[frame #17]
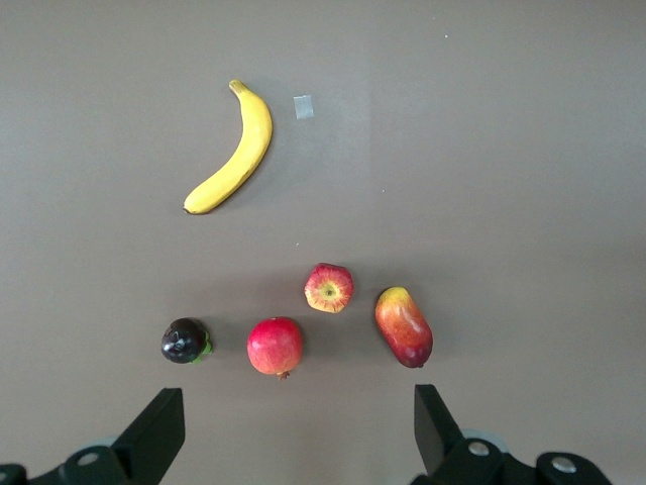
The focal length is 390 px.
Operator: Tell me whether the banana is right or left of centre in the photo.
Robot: Left.
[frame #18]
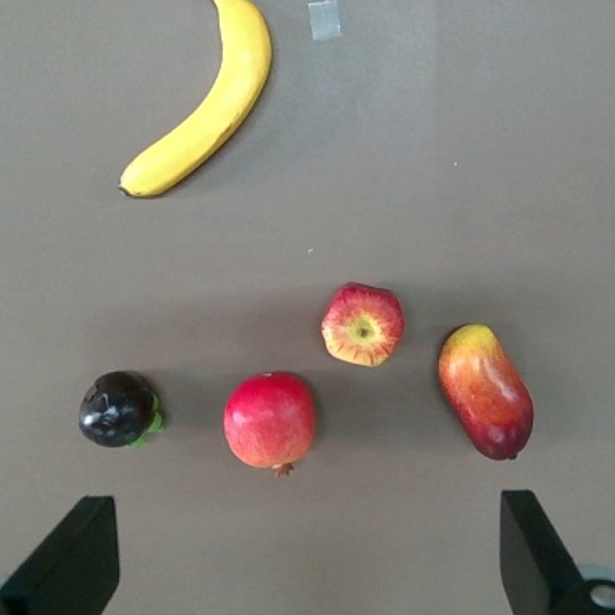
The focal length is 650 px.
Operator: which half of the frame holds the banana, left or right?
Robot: Left.
